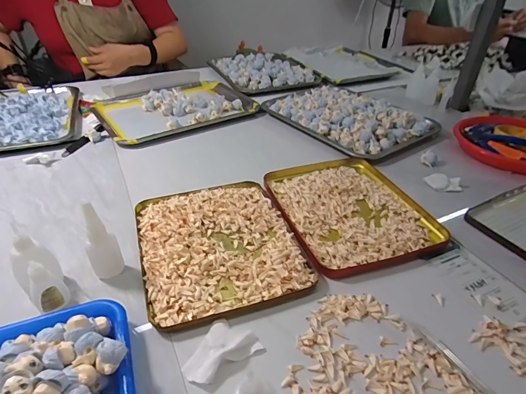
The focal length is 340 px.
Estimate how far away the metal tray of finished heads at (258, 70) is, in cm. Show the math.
Opposite edges: (209, 63), (320, 81)
Physical span ≈ 34.4 cm
Span in pixels = sqrt((320 - 209)^2 + (81 - 63)^2) = 112 px
Distance = focal length * physical span / span in pixels = 340 * 34.4 / 112 = 104.4 cm
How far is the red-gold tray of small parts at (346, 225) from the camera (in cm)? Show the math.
Opposite edges: (263, 179), (450, 238)
Physical span ≈ 30.6 cm
Span in pixels = sqrt((450 - 263)^2 + (238 - 179)^2) = 196 px
Distance = focal length * physical span / span in pixels = 340 * 30.6 / 196 = 53.1 cm
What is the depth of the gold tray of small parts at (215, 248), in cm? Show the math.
Opposite edges: (146, 309), (317, 273)
Physical span ≈ 23.7 cm
Span in pixels = sqrt((317 - 146)^2 + (309 - 273)^2) = 175 px
Distance = focal length * physical span / span in pixels = 340 * 23.7 / 175 = 46.0 cm
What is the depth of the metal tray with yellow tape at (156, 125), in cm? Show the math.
Opposite edges: (104, 129), (250, 98)
Physical span ≈ 36.3 cm
Span in pixels = sqrt((250 - 104)^2 + (129 - 98)^2) = 149 px
Distance = focal length * physical span / span in pixels = 340 * 36.3 / 149 = 82.8 cm
